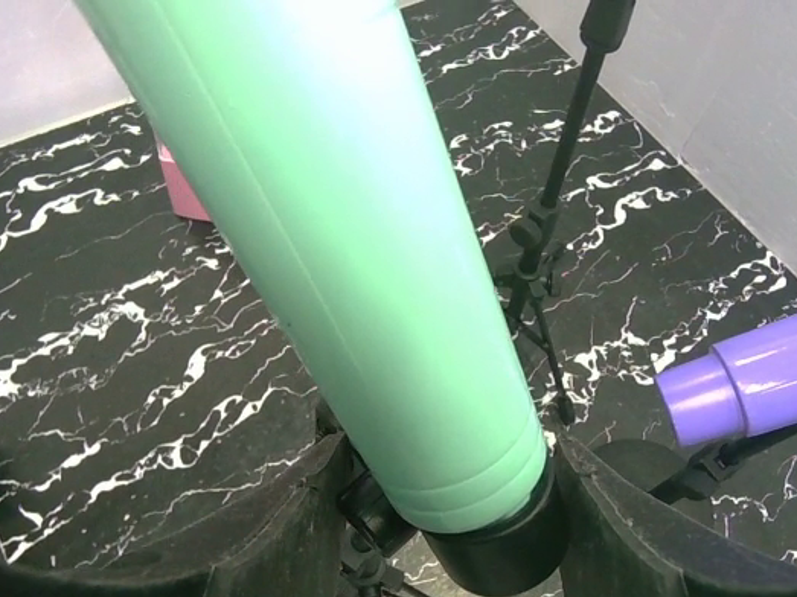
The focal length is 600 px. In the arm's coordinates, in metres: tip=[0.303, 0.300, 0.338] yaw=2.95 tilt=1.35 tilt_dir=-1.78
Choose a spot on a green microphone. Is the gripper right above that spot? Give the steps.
Green microphone: at (290, 107)
Going straight down, the gripper lands at: (452, 450)
Offset right in the picture ≈ -0.028 m
Offset up in the picture ≈ 0.016 m
Picture right, in the arm's axes = (cos(yaw), sin(yaw)) = (cos(2.95), sin(2.95)) = (-0.982, 0.190)
Picture up, in the arm's axes = (-sin(yaw), cos(yaw)) = (-0.190, -0.982)
Move = offset right × picture right + offset up × picture up = -0.028 × (-0.982, 0.190) + 0.016 × (-0.190, -0.982) = (0.024, -0.021) m
New position = tip + move = (0.303, 0.300) + (0.024, -0.021) = (0.327, 0.279) m
Length of the move = √(0.024² + (-0.021)²) = 0.032 m
Lined up (within 0.02 m)? 0.032 ≥ 0.02, so no
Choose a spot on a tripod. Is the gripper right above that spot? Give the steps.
Tripod: at (529, 280)
Going straight down, the gripper lands at: (452, 450)
Offset right in the picture ≈ 0.074 m
Offset up in the picture ≈ 0.222 m
Picture right, in the arm's axes = (cos(yaw), sin(yaw)) = (cos(2.95), sin(2.95)) = (-0.982, 0.190)
Picture up, in the arm's axes = (-sin(yaw), cos(yaw)) = (-0.190, -0.982)
Move = offset right × picture right + offset up × picture up = 0.074 × (-0.982, 0.190) + 0.222 × (-0.190, -0.982) = (-0.115, -0.204) m
New position = tip + move = (0.303, 0.300) + (-0.115, -0.204) = (0.188, 0.096) m
Length of the move = √((-0.115)² + (-0.204)²) = 0.234 m
Lined up (within 0.02 m)? 0.234 ≥ 0.02, so no
